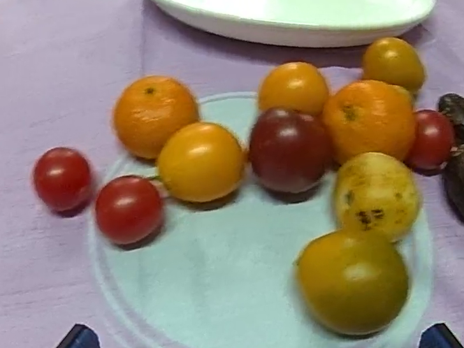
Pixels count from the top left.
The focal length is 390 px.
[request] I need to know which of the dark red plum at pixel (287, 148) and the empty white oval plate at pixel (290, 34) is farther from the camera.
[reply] The empty white oval plate, by depth.
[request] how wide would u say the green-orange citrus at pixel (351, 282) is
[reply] That'd be about 3.8 centimeters.
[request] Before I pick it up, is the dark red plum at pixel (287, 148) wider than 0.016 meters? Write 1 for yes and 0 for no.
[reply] 1
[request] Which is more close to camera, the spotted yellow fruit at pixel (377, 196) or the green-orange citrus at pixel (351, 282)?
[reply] The green-orange citrus is nearer the lens.
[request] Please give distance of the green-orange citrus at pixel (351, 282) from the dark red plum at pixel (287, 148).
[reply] ~6.4 centimeters
